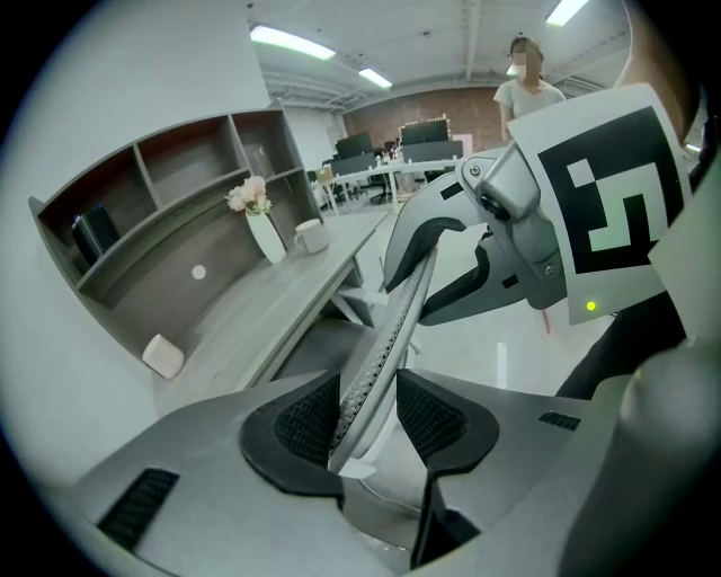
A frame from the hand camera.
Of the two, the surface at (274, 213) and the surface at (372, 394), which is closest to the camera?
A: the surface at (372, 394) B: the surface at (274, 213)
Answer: A
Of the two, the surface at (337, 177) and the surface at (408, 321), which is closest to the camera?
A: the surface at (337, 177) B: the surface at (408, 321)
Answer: B
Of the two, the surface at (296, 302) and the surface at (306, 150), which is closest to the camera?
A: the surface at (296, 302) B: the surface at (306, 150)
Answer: A
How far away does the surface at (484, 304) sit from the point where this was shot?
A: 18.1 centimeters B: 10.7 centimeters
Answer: B
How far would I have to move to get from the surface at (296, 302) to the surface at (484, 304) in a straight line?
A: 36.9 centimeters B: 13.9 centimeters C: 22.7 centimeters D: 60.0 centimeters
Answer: A
